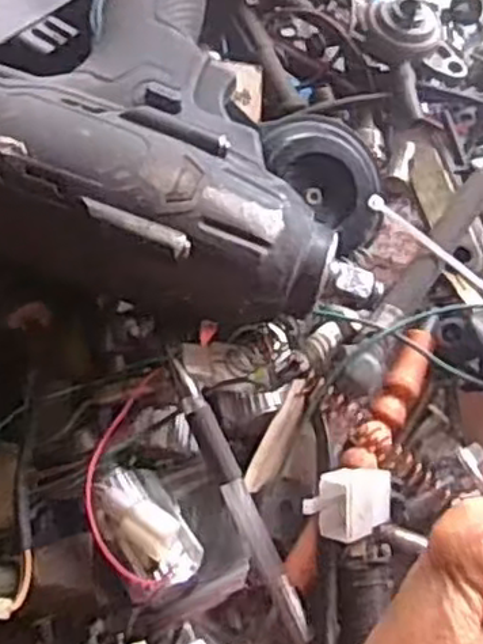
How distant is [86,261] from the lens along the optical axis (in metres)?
0.32

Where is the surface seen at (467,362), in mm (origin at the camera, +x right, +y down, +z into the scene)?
(97, 17, 366)

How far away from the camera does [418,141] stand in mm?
404

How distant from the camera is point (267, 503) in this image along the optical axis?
0.34 m

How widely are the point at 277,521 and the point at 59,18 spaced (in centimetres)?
23.3

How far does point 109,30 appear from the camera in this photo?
1.148ft

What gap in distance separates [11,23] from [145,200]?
12.3 centimetres

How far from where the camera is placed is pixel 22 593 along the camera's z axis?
1.049 feet

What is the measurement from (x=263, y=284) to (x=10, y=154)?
9.8 centimetres

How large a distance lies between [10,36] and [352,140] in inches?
5.93

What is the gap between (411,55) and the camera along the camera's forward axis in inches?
15.42

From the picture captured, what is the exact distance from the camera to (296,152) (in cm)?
36.1

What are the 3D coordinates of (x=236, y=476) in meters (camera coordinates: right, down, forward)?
(-0.001, 0.057, 0.325)

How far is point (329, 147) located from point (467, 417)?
5.02 inches

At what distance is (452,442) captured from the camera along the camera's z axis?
35.4 centimetres

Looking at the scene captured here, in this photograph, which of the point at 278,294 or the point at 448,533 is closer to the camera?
the point at 448,533

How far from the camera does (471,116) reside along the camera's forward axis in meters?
0.41

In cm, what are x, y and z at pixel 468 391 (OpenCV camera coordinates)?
(9.4, 2.9, 35.3)

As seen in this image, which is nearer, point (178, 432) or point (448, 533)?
point (448, 533)

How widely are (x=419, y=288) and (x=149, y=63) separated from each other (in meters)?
0.14
